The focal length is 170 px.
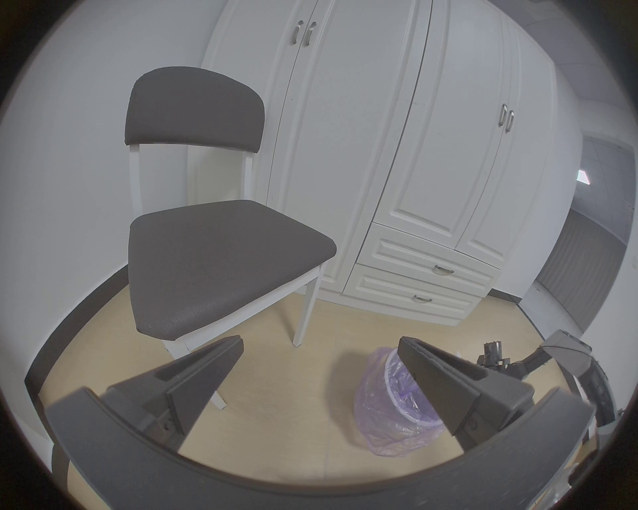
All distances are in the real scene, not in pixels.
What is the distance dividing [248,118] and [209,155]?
0.895 feet

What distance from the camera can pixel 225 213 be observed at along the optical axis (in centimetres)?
39.3

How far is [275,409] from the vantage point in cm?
39.5

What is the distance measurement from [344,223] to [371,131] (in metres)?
0.332

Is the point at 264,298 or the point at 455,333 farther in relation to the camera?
the point at 455,333

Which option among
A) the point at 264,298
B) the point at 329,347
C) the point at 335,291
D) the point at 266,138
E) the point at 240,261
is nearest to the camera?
the point at 240,261

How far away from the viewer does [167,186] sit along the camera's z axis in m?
0.680

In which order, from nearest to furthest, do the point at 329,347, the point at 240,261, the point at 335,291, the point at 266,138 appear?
the point at 240,261
the point at 266,138
the point at 329,347
the point at 335,291

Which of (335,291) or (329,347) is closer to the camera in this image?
(329,347)

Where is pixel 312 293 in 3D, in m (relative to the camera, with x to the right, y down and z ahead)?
(-0.015, 0.099, 0.464)

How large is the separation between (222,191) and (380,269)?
739mm

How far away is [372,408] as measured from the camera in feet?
0.994

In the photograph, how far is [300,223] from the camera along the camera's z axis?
439 mm

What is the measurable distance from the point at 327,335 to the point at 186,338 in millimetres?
588

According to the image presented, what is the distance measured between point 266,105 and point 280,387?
0.924m

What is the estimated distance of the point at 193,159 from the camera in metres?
0.557

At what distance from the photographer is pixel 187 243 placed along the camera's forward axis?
253 millimetres

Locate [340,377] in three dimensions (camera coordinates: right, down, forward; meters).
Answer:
(0.076, 0.424, 0.530)

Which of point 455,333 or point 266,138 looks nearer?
point 266,138

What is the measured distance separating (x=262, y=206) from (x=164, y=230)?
29.1cm

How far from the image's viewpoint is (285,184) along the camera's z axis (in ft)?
1.928

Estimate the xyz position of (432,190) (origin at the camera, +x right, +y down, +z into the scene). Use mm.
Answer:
(413, -241, 530)

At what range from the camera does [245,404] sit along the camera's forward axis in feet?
1.258
